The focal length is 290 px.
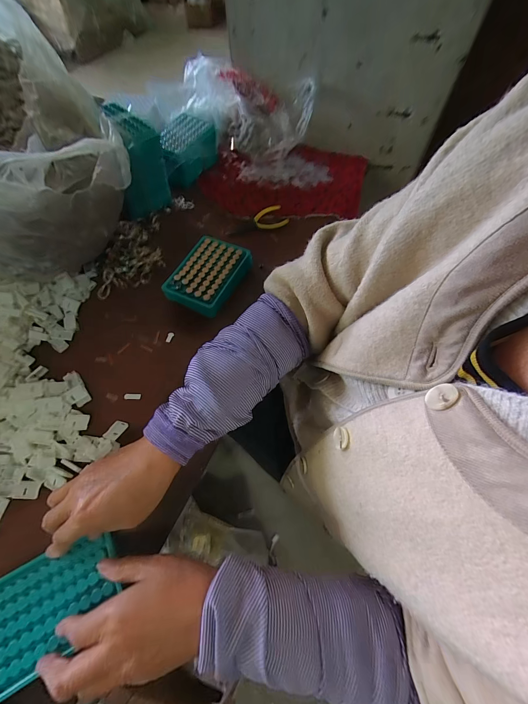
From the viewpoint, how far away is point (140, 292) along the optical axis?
49.9cm

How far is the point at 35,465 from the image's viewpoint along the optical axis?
357 millimetres

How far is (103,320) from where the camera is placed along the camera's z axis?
0.481m

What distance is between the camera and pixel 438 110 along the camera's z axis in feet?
1.928

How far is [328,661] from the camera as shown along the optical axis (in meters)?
0.243

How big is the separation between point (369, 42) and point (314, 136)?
0.623 ft

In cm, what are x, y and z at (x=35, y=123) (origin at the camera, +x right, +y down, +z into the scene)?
(-29.4, -29.4, 36.9)

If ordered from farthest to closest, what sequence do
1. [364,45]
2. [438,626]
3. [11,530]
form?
[364,45] → [11,530] → [438,626]

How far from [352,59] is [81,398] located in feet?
2.772

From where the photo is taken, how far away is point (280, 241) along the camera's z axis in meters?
0.558

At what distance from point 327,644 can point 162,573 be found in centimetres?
15.7

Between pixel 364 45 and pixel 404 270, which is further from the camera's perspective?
pixel 364 45

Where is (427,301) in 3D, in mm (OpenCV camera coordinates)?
(124, -38, 217)

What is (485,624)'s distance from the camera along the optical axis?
15.9 centimetres

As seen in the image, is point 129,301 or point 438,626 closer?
point 438,626

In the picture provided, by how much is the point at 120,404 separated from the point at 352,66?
2.731 feet

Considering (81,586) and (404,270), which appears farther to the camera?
(81,586)

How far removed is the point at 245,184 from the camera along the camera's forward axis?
0.645 metres

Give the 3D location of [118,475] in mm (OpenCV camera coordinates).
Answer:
(-142, 120, 279)

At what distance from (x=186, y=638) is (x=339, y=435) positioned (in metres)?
0.217

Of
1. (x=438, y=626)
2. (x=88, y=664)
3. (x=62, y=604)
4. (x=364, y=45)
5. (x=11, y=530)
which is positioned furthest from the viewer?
(x=364, y=45)

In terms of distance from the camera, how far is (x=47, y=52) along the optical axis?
1.460ft

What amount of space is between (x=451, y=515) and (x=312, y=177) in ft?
2.234
